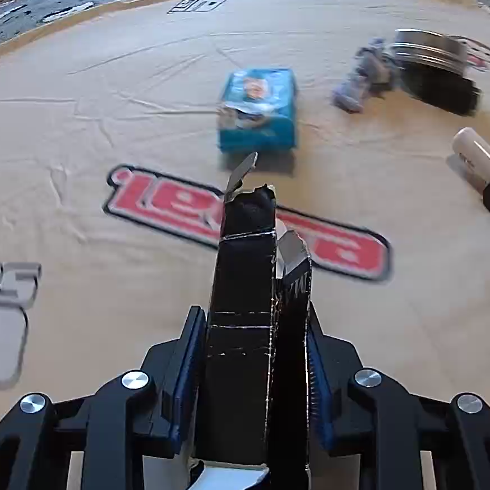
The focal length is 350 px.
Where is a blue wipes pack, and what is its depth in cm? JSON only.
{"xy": [259, 110], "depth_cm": 17.3}
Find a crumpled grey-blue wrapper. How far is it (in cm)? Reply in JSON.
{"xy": [364, 80], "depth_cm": 21.7}
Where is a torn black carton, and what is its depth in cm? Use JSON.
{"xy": [252, 348], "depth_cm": 8.9}
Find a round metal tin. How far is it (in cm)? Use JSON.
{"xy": [430, 50], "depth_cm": 20.7}
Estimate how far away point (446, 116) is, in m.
0.215
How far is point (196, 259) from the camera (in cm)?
14.2
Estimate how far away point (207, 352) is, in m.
0.090
